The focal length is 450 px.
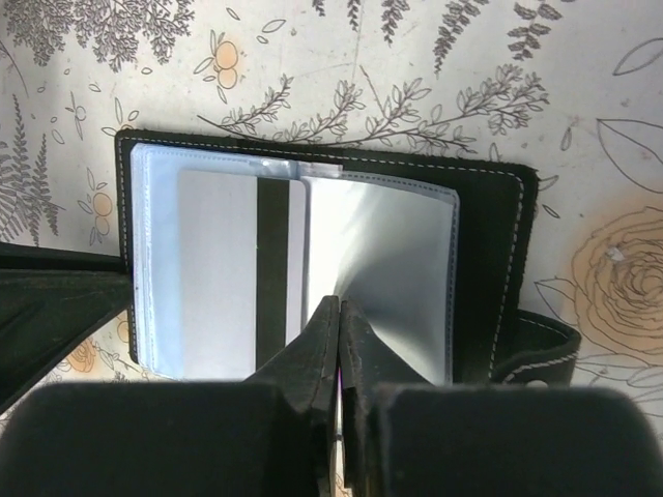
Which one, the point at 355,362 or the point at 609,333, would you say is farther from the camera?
the point at 609,333

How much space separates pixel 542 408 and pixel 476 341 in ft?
0.36

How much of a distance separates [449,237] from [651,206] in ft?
0.17

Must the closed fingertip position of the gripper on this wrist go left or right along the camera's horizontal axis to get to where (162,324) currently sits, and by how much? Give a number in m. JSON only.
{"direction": "left", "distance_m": 0.074}

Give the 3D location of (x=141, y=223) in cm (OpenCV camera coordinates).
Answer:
(-7.7, -1.0, 18.3)

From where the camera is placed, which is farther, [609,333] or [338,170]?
[338,170]

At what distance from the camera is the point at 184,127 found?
17.8 cm

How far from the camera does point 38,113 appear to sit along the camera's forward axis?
0.22 m

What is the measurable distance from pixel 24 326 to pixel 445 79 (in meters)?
0.17

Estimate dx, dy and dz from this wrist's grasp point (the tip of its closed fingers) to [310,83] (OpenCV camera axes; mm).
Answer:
(-10, -75, 1)

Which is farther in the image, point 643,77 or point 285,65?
point 285,65

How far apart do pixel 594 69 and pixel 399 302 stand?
84 millimetres

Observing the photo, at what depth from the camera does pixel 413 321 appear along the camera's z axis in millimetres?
143

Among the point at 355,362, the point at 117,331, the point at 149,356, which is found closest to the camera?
the point at 355,362

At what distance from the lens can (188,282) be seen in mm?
179

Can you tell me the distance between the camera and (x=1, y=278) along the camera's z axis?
0.531ft

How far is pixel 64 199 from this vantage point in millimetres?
220

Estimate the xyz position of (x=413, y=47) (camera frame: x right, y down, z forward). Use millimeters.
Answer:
(24, -60, 132)

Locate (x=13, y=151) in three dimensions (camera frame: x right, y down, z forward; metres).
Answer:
(-0.163, -0.050, 0.233)

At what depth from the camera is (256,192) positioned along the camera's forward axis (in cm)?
16.1

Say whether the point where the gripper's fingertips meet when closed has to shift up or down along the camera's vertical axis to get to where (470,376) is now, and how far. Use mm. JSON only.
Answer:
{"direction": "down", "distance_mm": 20}

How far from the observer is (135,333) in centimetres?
19.8

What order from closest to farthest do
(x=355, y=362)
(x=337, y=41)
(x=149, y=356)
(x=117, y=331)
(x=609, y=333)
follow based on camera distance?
1. (x=355, y=362)
2. (x=609, y=333)
3. (x=337, y=41)
4. (x=149, y=356)
5. (x=117, y=331)

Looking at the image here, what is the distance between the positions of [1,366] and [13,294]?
1.20 inches

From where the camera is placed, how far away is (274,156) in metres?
0.16

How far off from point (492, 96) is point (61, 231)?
8.20 inches

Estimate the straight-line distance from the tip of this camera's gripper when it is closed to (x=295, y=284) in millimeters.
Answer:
21
